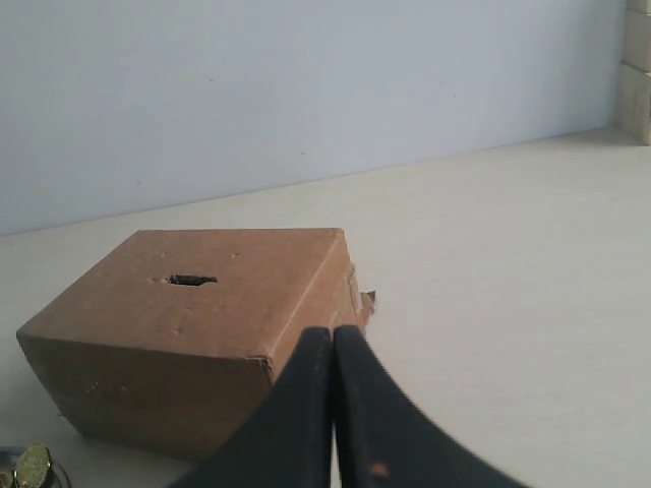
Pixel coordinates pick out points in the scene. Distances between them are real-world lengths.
What's the straight distance from pixel (76, 74) over to pixel (430, 352)? The estimated distance from pixel (430, 352) to pixel (76, 74) is 56 centimeters.
Find the depth of pixel (430, 352). Looking through the camera, pixel (430, 352) is about 38 centimeters away.
Along the camera's depth axis, how much farther is pixel (105, 138) than pixel (197, 302)? The front-to-back separation from pixel (197, 302) back to pixel (105, 138) is 37 centimeters.
